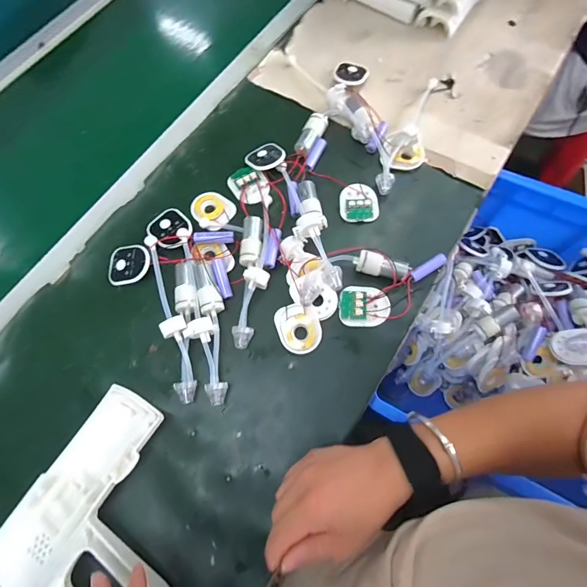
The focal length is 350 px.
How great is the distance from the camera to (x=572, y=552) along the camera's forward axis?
0.200 m

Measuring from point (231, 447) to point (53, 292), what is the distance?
29.0 centimetres

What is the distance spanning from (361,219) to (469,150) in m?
0.193

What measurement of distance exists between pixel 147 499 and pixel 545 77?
2.580 ft

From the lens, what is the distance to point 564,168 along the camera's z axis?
2.970 ft

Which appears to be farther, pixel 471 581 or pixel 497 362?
pixel 497 362

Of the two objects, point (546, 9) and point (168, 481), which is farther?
point (546, 9)

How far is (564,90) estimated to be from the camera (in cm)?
77.5

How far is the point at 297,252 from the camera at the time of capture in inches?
17.15

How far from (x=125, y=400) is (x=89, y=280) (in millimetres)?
166

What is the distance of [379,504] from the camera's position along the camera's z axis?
0.268 m

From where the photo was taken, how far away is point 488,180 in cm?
48.0

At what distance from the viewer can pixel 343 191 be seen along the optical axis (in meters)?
0.480

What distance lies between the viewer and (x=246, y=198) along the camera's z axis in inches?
18.64

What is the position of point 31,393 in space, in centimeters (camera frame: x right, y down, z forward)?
(-30.5, 11.7, 40.9)

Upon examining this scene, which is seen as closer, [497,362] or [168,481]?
[168,481]

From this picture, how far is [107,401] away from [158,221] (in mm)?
228

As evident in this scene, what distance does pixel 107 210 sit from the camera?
1.555 feet

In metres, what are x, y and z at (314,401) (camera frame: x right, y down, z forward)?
(0.023, 0.120, 0.391)

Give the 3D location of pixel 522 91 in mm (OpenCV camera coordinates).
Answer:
(344, -304, 528)

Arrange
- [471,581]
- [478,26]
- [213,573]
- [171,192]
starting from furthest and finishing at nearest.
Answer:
[478,26] → [171,192] → [213,573] → [471,581]

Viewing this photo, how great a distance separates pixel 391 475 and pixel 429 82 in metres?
0.534

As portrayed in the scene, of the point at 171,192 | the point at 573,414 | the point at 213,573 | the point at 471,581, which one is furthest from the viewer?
the point at 171,192
